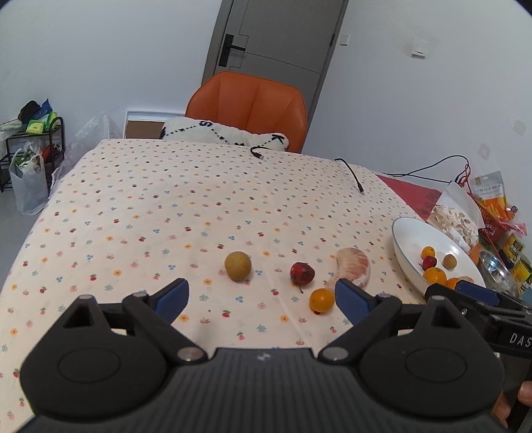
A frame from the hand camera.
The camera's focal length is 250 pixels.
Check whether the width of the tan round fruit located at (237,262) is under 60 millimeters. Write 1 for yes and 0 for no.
1
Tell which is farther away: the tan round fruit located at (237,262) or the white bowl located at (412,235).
white bowl
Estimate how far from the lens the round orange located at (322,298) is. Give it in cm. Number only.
22
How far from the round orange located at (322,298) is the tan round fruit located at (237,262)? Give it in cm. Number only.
9
